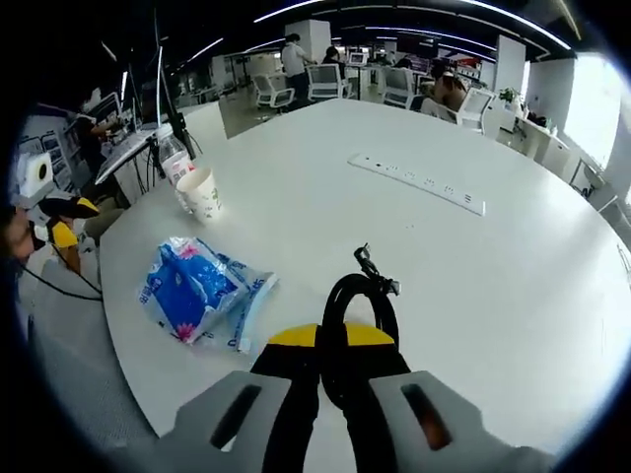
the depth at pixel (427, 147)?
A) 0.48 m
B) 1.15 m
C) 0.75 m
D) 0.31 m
A
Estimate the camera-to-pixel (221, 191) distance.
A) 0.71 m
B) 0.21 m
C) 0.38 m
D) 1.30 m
C
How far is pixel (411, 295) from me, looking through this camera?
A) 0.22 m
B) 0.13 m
A
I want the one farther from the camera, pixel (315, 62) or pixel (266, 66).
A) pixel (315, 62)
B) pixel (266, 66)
B
